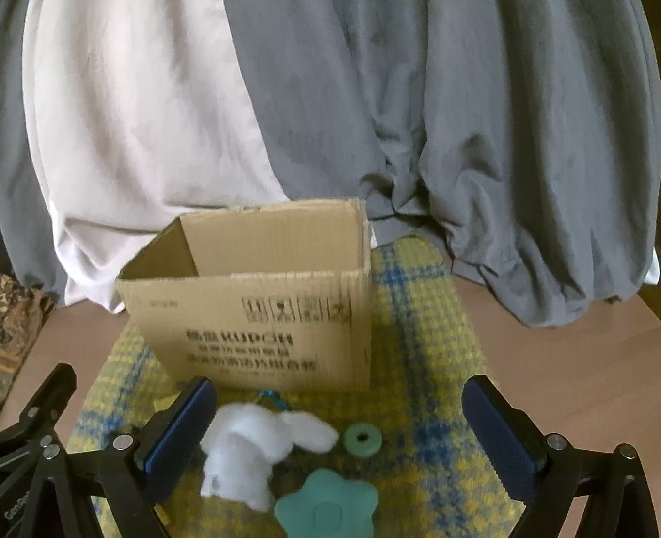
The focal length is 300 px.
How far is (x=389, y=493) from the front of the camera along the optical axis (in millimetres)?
192

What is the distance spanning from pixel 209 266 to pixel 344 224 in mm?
188

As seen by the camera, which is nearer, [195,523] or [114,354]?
[195,523]

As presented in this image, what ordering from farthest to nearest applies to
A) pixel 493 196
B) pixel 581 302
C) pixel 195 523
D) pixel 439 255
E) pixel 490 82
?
pixel 439 255 > pixel 493 196 > pixel 490 82 > pixel 581 302 > pixel 195 523

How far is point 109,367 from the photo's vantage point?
32.7 cm

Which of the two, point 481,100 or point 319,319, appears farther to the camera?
point 481,100

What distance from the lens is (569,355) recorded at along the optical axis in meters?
0.28

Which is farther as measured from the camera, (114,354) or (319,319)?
(114,354)

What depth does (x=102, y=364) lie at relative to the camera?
13.33 inches

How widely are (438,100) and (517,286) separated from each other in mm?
274

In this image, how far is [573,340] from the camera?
11.86 inches

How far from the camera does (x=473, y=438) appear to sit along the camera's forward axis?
222mm

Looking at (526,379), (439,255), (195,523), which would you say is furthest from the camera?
(439,255)

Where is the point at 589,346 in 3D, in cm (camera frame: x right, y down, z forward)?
(35.5, 9.8, 28.6)

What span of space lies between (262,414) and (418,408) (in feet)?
0.49

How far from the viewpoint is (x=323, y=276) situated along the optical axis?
0.20 m

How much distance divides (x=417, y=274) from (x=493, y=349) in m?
0.17

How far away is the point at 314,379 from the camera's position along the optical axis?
268 mm

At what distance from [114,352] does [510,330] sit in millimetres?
567

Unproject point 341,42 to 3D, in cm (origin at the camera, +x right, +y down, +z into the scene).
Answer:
(1.2, -28.4, 29.7)

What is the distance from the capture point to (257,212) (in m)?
0.33

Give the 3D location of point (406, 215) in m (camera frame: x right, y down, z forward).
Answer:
(0.139, -0.099, 0.533)

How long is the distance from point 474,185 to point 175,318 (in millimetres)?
429
